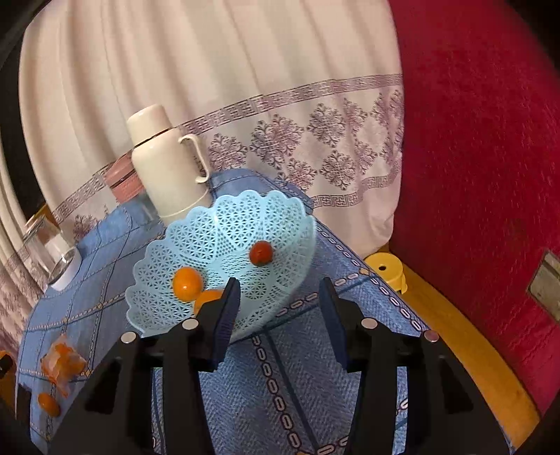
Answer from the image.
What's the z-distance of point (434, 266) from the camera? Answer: About 776 millimetres.
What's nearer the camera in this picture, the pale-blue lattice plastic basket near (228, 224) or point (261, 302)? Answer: Point (261, 302) is closest.
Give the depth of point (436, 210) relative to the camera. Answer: Close to 706 millimetres.
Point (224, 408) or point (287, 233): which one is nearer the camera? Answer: The nearer one is point (224, 408).
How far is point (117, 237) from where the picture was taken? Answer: About 449 millimetres from the camera.
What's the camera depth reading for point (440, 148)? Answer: 605 millimetres, roughly.
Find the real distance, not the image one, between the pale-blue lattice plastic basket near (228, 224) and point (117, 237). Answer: Around 387 millimetres, point to point.
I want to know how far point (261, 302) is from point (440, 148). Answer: Looks like 846 millimetres.
